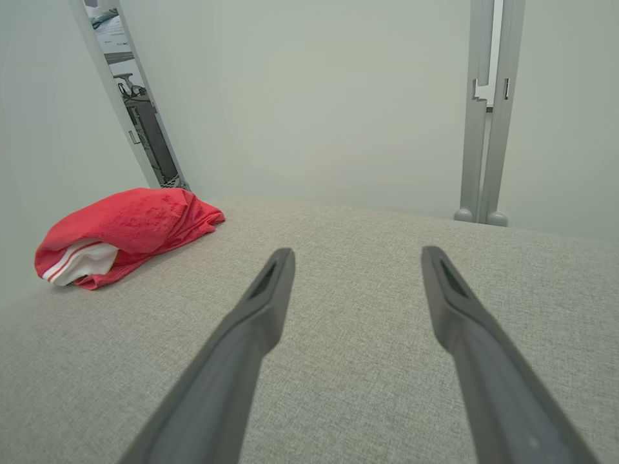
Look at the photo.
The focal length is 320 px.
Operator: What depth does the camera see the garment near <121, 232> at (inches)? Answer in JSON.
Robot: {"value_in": 14.3}
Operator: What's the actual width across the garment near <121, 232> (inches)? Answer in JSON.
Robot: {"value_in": 3.7}
